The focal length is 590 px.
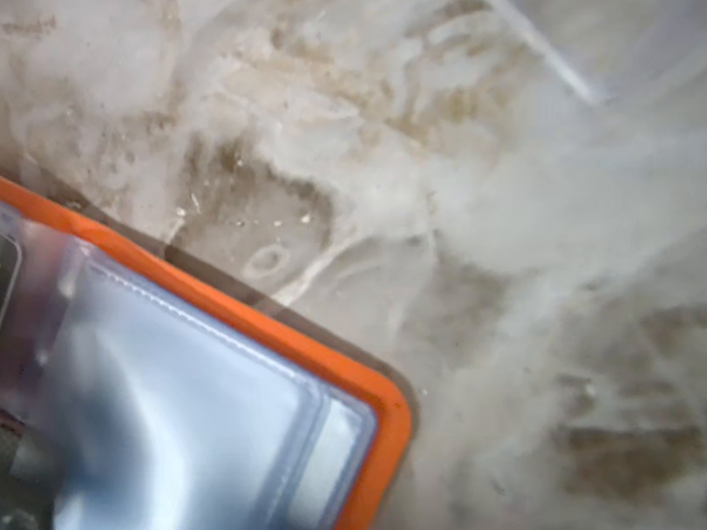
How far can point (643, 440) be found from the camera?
0.100 meters

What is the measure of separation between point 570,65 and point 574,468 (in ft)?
0.185

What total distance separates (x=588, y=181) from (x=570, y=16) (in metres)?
0.024

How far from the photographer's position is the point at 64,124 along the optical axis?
0.126m

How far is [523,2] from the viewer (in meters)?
0.106

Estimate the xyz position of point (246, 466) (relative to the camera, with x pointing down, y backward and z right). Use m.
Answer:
(0.034, -0.105, -0.019)

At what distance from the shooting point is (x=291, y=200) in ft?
0.371

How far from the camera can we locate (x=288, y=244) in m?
0.113

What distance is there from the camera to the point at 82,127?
0.125 metres

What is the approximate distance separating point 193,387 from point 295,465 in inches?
0.89

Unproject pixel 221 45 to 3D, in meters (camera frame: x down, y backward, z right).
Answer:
(-0.042, -0.118, -0.027)

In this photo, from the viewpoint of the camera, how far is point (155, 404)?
0.358ft

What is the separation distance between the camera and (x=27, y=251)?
0.115m

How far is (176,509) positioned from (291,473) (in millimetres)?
24

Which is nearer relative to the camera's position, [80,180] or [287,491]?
[287,491]

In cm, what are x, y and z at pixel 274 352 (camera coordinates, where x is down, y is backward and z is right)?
(1.5, -10.7, -1.5)

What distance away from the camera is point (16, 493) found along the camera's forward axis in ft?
0.293

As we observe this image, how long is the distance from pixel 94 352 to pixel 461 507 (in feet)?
0.235

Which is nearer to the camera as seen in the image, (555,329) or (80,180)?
(555,329)

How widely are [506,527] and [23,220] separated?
0.348 ft
